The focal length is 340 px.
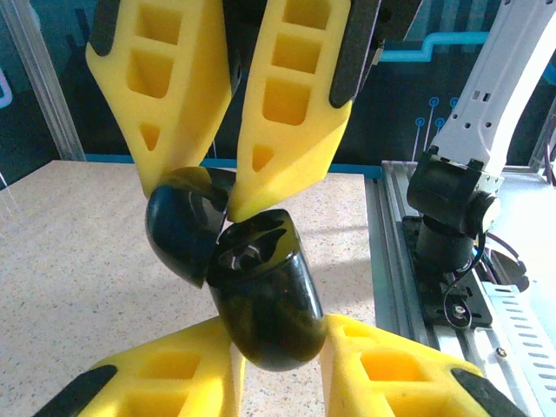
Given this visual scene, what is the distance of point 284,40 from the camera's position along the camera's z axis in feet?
0.26

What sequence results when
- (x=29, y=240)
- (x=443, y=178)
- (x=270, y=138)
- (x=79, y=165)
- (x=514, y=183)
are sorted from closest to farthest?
(x=270, y=138) → (x=443, y=178) → (x=29, y=240) → (x=514, y=183) → (x=79, y=165)

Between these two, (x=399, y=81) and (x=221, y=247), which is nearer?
(x=221, y=247)

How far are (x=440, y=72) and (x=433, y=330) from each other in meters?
0.46

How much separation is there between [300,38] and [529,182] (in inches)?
27.80

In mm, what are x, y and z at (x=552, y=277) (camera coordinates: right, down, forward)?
(341, 86, 415)

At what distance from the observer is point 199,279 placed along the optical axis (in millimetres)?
66

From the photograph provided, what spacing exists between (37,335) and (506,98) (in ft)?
1.76

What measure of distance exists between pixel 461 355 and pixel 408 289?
0.10 m

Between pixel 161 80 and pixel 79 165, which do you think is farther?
pixel 79 165

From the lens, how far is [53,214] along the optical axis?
1.896 ft

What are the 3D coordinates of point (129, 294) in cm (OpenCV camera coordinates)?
(-18.3, 10.7, 41.3)

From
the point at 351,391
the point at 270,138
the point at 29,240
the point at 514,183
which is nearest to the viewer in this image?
the point at 351,391

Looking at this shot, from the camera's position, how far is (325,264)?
0.45 metres

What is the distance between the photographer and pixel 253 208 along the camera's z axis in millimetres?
84

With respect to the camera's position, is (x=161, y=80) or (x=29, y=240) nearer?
(x=161, y=80)

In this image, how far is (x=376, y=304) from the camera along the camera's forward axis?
40.2 centimetres

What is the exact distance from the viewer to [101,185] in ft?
2.17

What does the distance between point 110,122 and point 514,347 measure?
32.63 inches

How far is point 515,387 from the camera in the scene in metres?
0.30

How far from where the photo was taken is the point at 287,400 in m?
0.30

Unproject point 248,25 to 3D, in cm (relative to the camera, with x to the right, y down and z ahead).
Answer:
(-1.1, -6.7, 12.4)

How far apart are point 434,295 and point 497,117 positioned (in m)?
0.20
